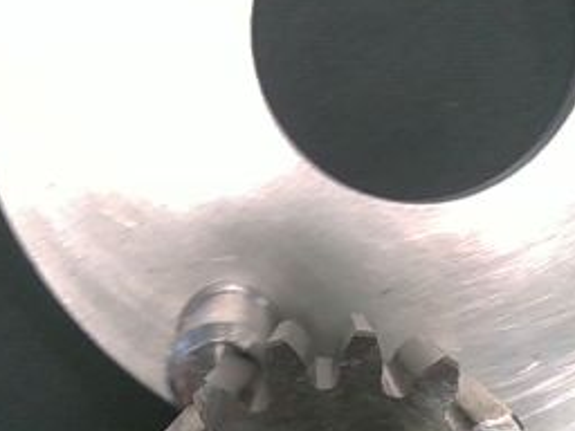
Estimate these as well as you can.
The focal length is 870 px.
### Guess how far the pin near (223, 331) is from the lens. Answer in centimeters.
10.6 cm.

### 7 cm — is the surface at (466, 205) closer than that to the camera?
No.

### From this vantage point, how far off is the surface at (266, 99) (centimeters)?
13.4 cm.

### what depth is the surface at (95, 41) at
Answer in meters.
0.128 m.

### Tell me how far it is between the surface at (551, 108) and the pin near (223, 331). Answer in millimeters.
63 mm.

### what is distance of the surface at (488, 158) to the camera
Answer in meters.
0.136 m.

